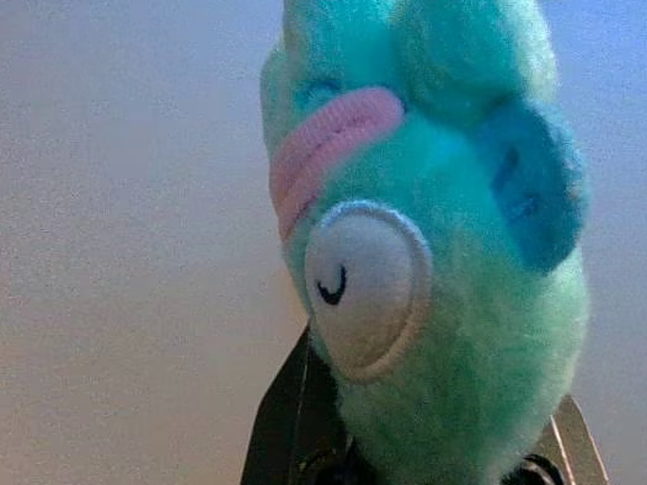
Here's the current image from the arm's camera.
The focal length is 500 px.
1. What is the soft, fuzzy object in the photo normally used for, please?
It is a plush toy, normally used for playing with or cuddling.
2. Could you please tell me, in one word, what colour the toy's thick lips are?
Pink
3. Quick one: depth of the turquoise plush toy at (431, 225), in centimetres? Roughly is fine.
~6 cm.
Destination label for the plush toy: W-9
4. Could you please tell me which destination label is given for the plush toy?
The destination label for the plush toy is W-9.
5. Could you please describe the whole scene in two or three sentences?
A fuzzy turquoise plush toy with a large white eye and thick pink lips fills much of the view, turned on its side or upside down. Dark gripper parts are visible below it at the bottom of the photo. The background is a plain, pale surface with a bluish tint towards the right.
